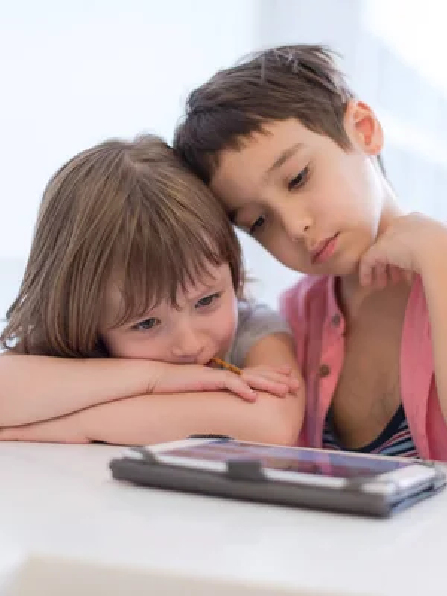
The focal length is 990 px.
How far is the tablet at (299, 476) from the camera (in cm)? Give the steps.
Opposite edges: (118, 457), (436, 493)
Actual span ≈ 20.2 cm
Span in pixels = sqrt((436 - 118)^2 + (493 - 457)^2) = 320 px
Depth = focal length * actual span / span in pixels = 990 * 20.2 / 320 = 62.5 cm
